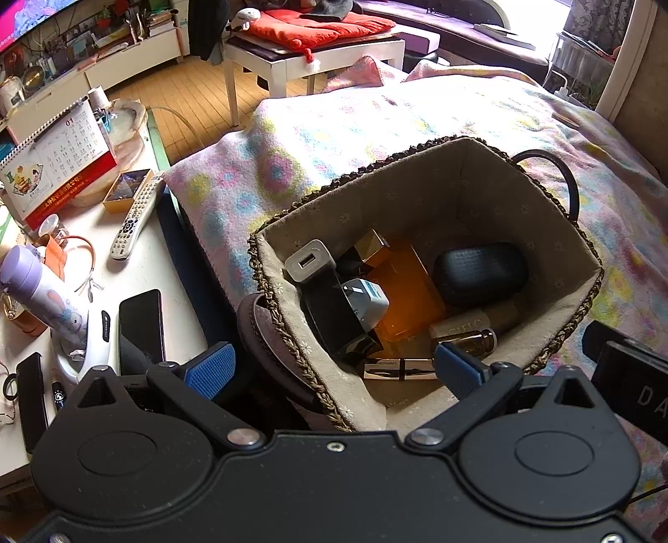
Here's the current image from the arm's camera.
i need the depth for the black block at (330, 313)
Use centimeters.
21cm
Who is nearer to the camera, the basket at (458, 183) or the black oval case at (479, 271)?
the black oval case
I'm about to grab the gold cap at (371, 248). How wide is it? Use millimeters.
23mm
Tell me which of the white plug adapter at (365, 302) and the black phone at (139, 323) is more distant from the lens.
the black phone
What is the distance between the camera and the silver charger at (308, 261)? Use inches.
9in
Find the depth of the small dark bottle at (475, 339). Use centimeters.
22cm
